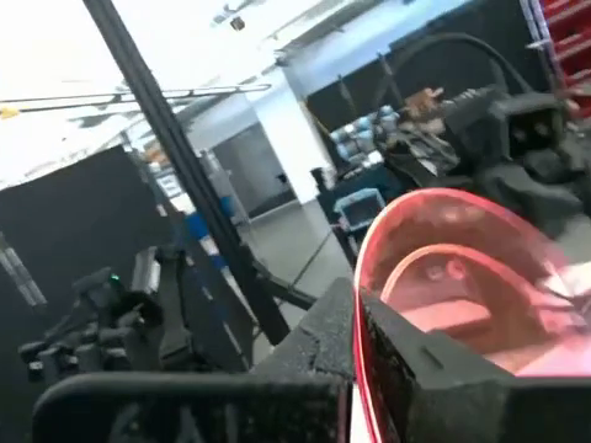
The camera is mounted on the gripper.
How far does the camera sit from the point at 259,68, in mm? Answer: 5000 millimetres.
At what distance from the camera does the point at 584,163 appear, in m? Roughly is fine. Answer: 0.28 metres.
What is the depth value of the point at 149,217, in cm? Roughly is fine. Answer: 253 centimetres.
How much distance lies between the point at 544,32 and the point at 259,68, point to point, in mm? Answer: 3102 millimetres.
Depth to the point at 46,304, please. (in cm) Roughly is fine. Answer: 209 centimetres.
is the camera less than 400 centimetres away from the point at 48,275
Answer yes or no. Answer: Yes.
